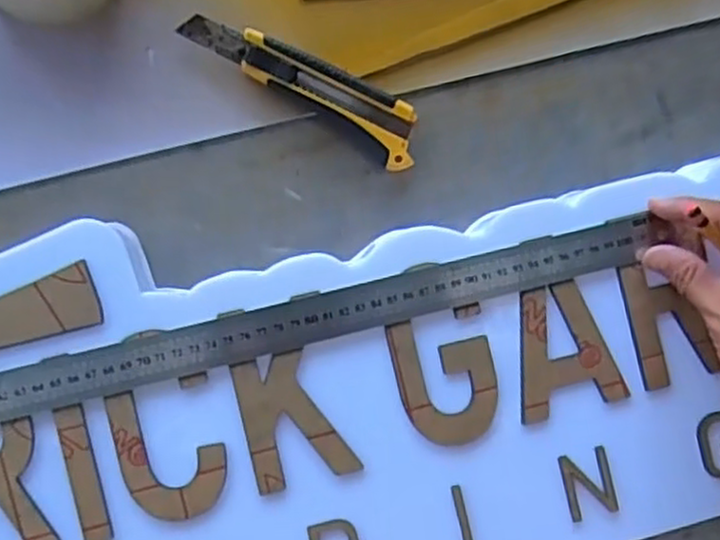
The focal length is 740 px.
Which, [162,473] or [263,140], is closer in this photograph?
[162,473]

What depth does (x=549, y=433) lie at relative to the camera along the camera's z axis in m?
0.459

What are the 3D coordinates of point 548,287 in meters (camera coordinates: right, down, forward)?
(0.116, 0.011, 0.460)

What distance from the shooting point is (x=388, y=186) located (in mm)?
513

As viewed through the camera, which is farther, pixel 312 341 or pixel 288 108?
pixel 288 108

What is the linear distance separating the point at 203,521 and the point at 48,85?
29.6 cm

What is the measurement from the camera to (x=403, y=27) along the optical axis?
1.687 ft

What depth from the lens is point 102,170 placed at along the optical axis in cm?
50.0

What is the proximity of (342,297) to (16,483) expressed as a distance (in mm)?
214

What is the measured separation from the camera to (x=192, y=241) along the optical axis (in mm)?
499

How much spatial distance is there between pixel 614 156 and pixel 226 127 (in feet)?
0.902

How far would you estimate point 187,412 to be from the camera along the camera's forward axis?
17.08 inches

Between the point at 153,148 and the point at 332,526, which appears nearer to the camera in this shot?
the point at 332,526

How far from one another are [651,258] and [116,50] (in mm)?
368

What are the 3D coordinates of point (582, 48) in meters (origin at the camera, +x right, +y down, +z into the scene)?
(0.159, -0.158, 0.531)

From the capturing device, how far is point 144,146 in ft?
1.645

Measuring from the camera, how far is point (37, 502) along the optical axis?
423 mm

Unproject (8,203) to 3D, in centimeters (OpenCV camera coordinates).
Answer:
(-23.5, -4.4, 49.3)

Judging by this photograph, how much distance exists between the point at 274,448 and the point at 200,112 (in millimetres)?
229

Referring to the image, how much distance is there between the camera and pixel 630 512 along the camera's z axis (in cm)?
46.5

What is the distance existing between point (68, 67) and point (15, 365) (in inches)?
7.83
